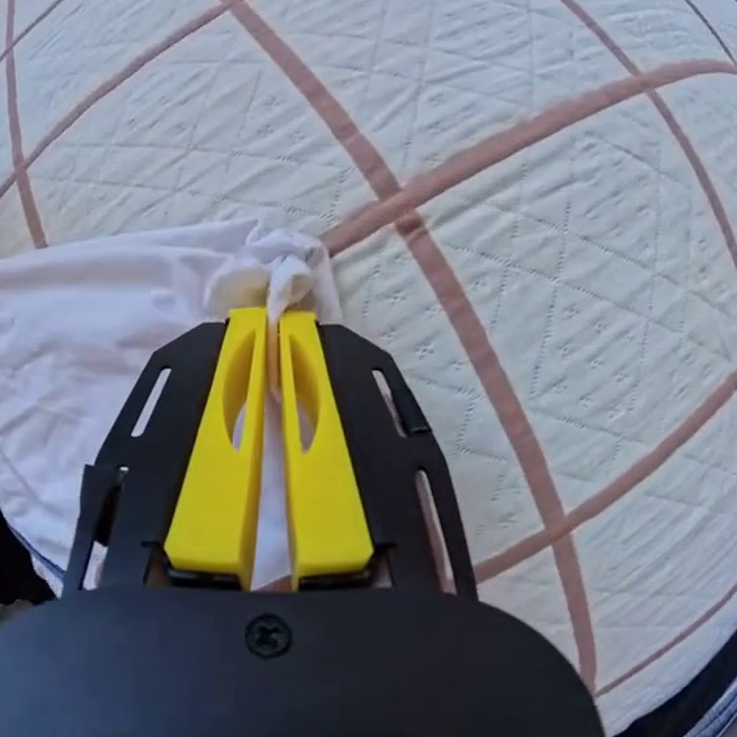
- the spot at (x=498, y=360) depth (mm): 185
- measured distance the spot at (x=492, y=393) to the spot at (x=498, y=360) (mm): 16
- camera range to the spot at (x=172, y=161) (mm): 177
